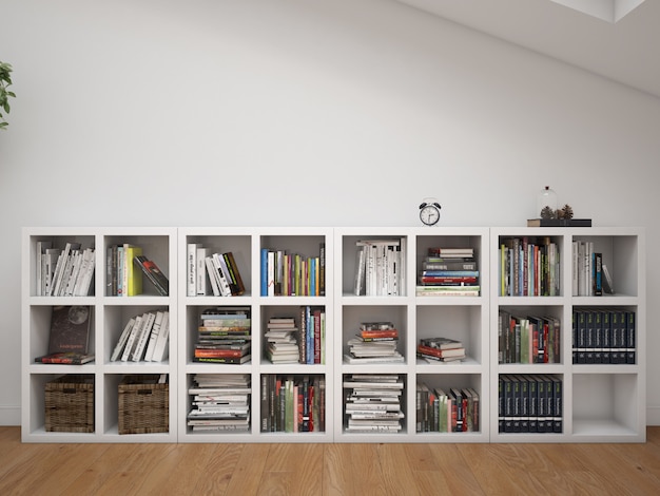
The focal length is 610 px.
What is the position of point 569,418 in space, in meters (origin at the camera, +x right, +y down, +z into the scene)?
(1.30, 0.93, 3.31)

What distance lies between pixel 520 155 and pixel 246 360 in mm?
2004

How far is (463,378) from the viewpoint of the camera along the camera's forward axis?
3.65m

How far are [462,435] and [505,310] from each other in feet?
2.59

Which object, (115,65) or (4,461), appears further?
(115,65)

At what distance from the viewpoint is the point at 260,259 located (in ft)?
10.9

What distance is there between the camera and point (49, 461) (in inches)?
119

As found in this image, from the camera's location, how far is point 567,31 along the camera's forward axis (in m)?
3.20

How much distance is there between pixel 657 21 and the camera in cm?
280

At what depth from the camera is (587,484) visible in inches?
107

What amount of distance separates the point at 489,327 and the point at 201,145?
1.97 m

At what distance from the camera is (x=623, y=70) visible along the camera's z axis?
3436 mm

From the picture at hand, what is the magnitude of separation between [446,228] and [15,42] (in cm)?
277

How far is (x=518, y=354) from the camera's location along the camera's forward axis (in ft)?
11.0

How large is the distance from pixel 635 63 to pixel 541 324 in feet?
4.93

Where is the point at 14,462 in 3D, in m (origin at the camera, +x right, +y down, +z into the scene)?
(-1.56, 1.06, 3.01)

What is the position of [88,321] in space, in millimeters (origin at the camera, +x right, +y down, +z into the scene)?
(-1383, 419, 3480)

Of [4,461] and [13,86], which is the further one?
[13,86]

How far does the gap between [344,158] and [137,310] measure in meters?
1.54

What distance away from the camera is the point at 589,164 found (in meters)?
3.64

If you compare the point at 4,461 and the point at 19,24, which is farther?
the point at 19,24
